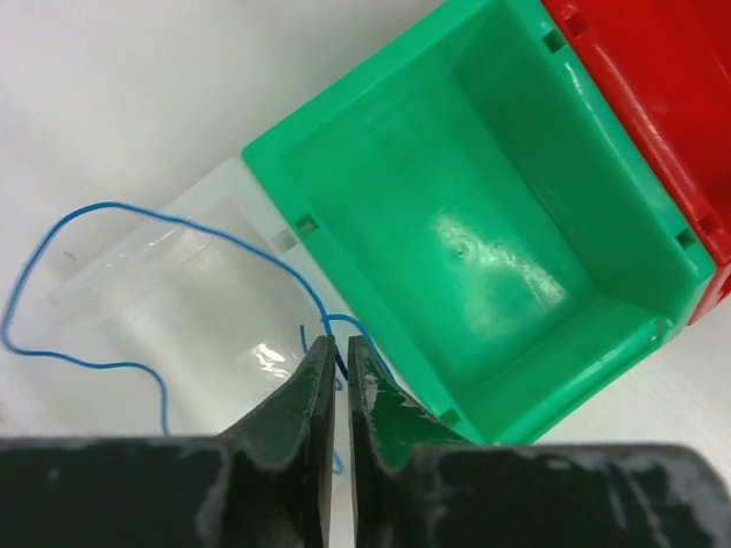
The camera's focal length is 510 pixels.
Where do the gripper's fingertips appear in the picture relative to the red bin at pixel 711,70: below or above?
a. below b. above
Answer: a. below
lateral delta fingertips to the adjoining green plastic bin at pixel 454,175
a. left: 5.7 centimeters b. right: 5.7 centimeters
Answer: b. right: 5.7 centimeters
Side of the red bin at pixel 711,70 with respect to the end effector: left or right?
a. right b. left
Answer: a. right
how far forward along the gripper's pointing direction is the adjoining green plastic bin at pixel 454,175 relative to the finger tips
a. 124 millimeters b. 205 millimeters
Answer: a. 124 millimeters
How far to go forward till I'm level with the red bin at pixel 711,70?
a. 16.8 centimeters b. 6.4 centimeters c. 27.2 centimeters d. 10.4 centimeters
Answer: a. 16.8 centimeters
